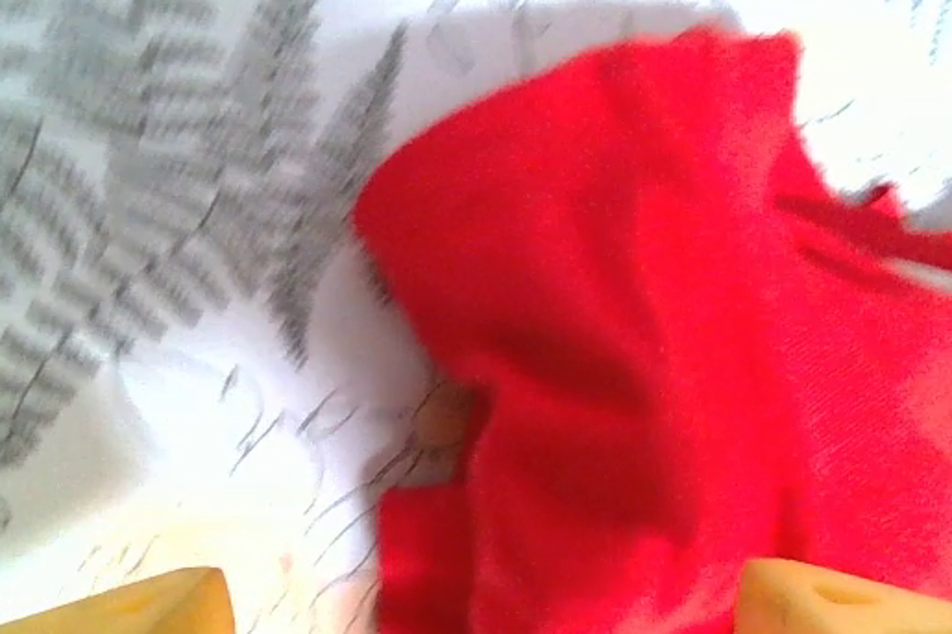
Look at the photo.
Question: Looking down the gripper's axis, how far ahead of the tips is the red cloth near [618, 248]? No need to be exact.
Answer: 4 centimetres.

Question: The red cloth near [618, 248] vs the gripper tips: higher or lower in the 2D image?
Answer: Higher.

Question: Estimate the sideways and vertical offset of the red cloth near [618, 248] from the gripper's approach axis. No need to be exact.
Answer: Right: 2 centimetres; up: 3 centimetres.

